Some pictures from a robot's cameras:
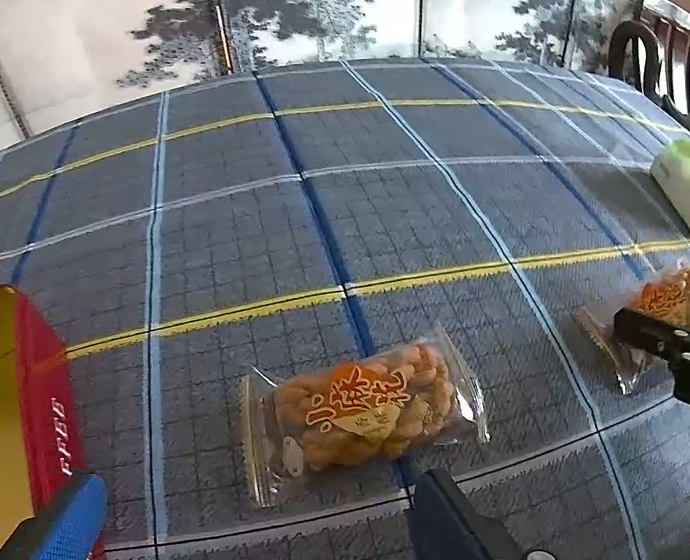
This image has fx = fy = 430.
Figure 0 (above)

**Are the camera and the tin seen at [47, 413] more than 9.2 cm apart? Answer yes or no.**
Yes

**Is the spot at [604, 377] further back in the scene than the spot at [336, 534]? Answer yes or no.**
Yes

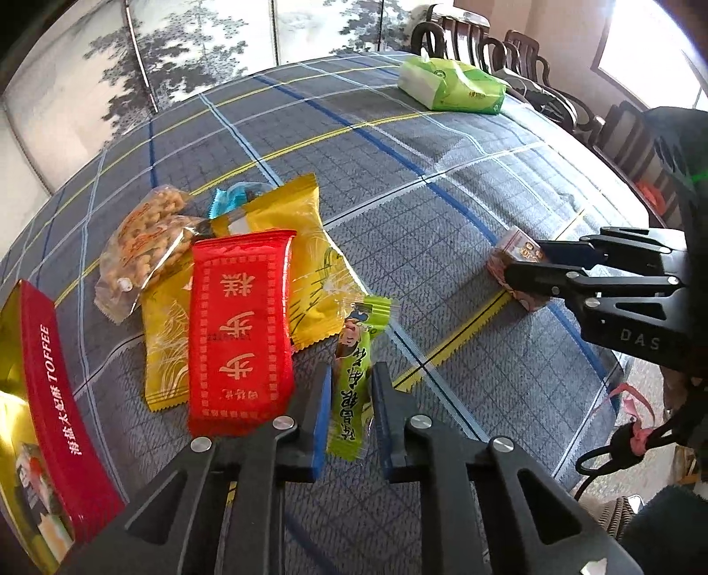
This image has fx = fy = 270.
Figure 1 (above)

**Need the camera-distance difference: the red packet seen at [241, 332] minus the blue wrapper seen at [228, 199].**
-4.0 cm

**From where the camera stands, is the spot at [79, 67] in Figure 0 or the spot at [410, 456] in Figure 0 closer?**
The spot at [410, 456] in Figure 0

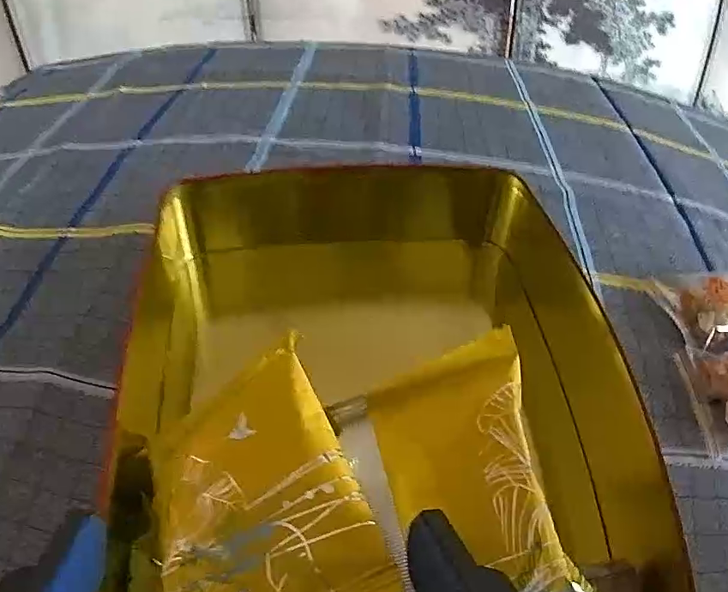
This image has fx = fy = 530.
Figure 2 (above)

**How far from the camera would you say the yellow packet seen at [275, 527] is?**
12.2 cm

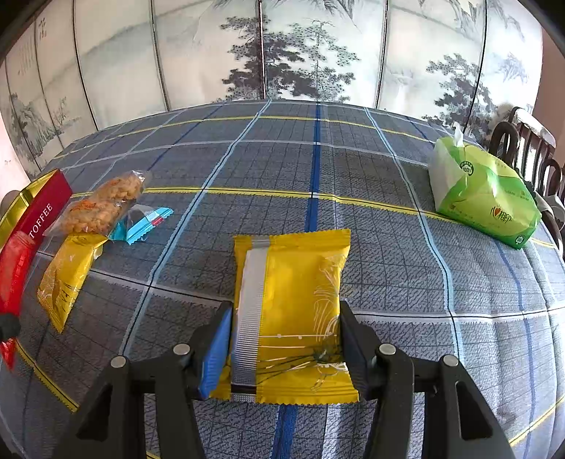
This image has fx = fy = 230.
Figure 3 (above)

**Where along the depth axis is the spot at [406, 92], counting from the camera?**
75.5 cm

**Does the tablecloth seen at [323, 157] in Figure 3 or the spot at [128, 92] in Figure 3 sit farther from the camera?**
The spot at [128, 92] in Figure 3

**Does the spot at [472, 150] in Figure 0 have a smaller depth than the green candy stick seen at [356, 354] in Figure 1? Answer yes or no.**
No

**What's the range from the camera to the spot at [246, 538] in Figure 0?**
13.8 cm

